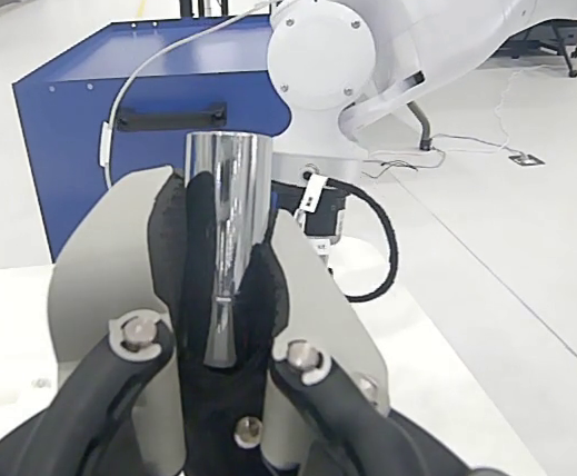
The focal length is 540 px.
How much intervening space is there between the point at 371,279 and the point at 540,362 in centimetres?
102.9

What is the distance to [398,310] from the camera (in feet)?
1.923

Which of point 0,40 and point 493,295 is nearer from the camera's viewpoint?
point 493,295

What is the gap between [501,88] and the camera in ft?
12.371

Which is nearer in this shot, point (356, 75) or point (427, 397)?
point (356, 75)

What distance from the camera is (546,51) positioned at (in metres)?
4.640

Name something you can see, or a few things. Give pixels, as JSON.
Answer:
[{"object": "cable lock", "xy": [231, 181]}]

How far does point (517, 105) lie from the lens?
341.0 centimetres

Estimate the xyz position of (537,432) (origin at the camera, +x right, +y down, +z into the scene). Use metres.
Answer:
(0.554, 0.433, 1.256)

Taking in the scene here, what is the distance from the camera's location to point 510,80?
3921mm

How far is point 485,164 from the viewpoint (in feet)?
8.582

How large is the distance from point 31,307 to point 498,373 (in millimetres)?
1204

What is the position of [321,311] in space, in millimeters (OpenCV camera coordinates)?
(6, 14, 100)

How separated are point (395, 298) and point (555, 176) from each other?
7.170 ft

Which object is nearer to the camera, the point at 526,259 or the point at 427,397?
the point at 427,397

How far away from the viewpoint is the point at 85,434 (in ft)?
0.235

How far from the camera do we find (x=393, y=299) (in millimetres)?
604

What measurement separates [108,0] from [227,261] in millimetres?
7202
